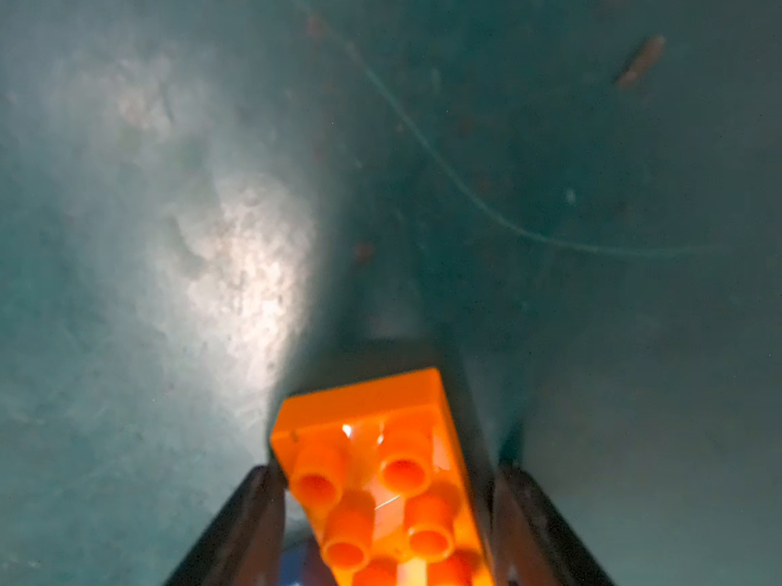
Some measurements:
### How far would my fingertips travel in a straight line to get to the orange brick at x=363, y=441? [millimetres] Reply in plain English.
About 24 millimeters from the orange brick.

